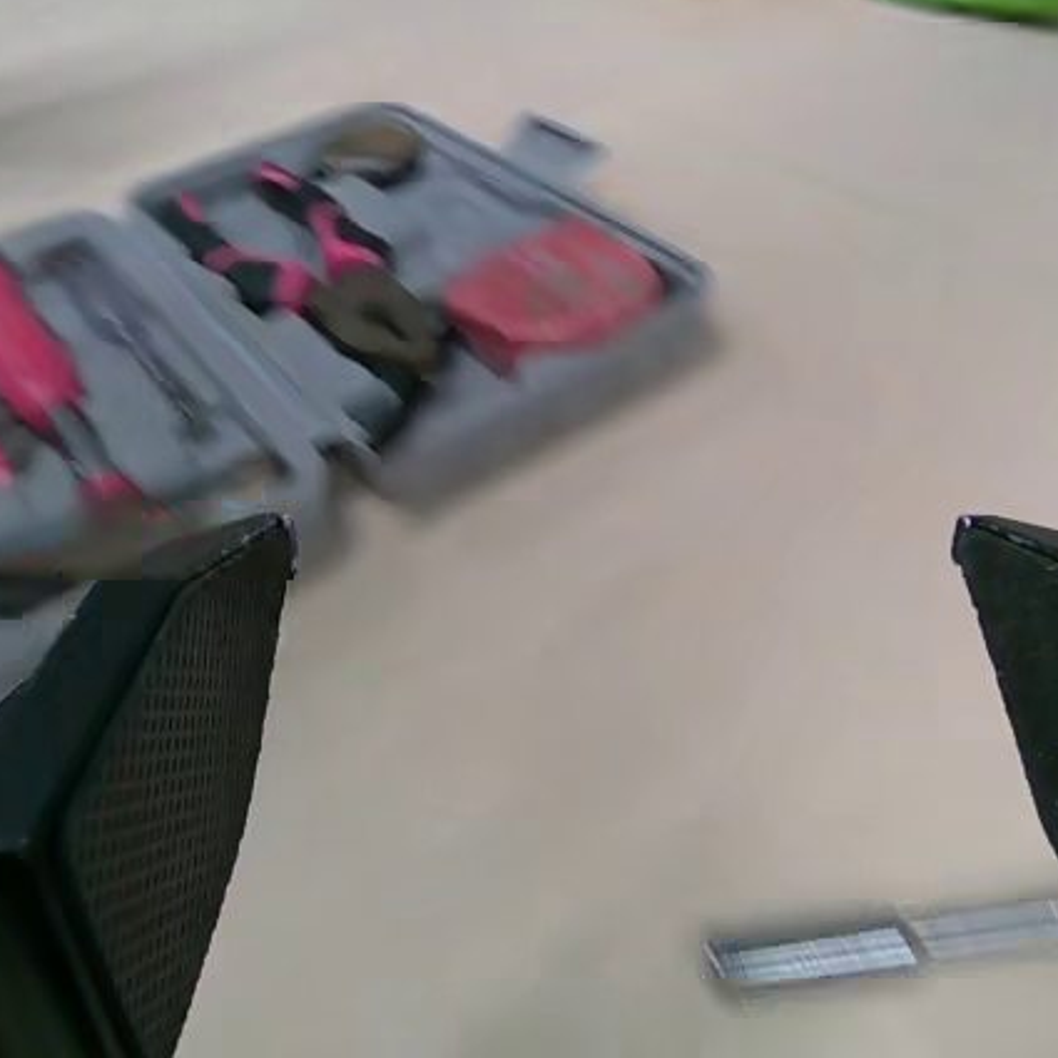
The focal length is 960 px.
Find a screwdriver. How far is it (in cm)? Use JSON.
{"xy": [28, 367], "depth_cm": 27.3}
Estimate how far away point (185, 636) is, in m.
0.07
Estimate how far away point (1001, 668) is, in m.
0.10
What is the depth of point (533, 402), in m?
0.25
